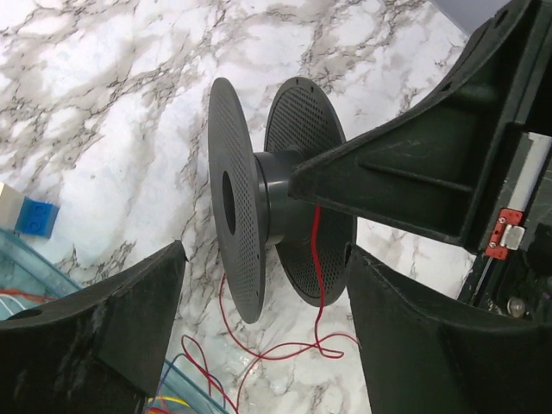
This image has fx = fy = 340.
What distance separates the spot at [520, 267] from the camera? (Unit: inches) 18.8 in.
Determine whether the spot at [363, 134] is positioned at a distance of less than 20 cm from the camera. Yes.
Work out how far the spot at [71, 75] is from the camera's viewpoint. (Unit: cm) 36.5 cm.
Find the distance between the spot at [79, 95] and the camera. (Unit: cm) 36.4 cm.
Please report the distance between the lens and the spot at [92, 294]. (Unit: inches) 3.6 in.
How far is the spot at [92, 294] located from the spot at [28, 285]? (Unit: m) 0.300 m.
